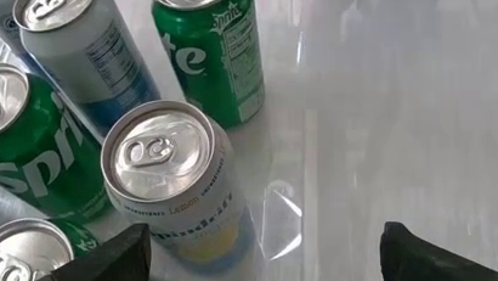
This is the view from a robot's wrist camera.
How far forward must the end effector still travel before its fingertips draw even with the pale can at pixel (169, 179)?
7.0 centimeters.

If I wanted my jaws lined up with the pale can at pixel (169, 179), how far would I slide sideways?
3.8 centimeters left.

